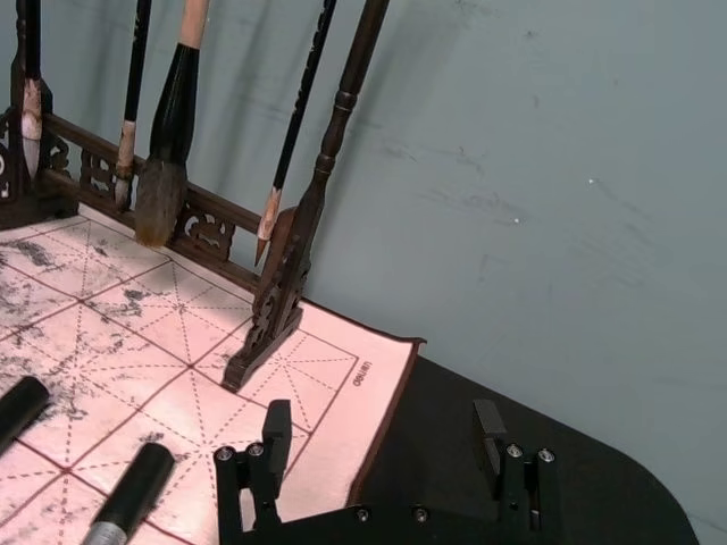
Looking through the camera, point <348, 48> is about 0.37 m away.
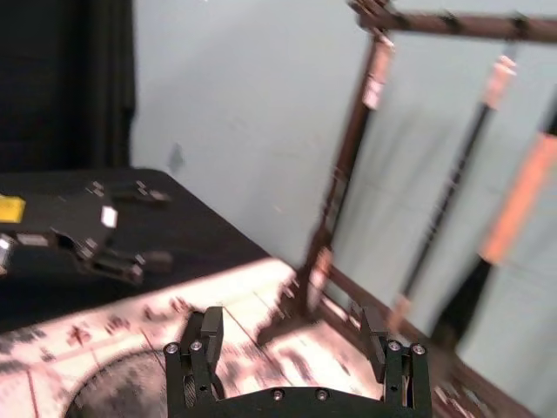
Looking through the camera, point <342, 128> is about 0.44 m away.
